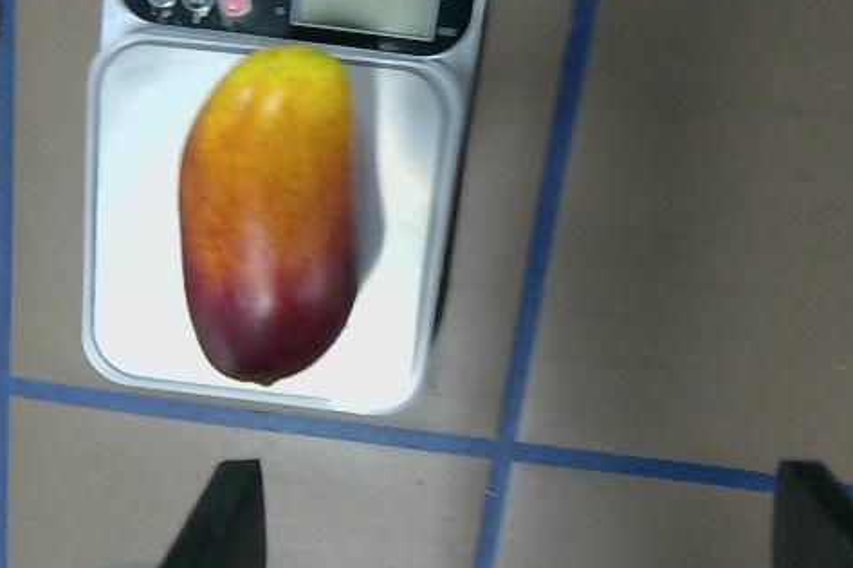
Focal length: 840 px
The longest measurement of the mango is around 4.5 in.
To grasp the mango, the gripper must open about 2.3 in.
